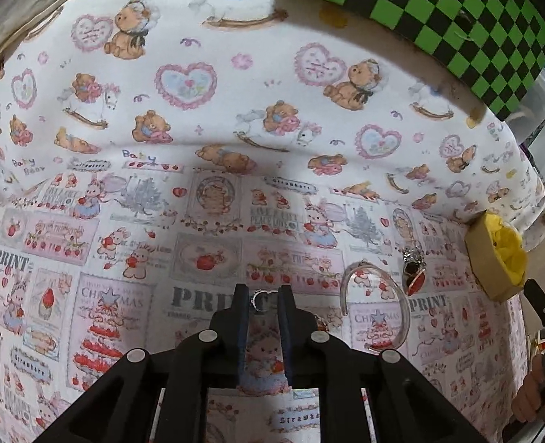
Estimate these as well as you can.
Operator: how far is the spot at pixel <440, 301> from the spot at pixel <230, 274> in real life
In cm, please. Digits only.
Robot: 18.8
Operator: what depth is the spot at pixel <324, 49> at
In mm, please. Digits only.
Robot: 97
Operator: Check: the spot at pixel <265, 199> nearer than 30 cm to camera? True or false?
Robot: True
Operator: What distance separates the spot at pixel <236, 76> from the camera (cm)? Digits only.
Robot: 11.0
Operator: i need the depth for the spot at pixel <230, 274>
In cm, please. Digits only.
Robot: 13.2
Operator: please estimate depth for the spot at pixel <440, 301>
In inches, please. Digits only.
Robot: 6.6
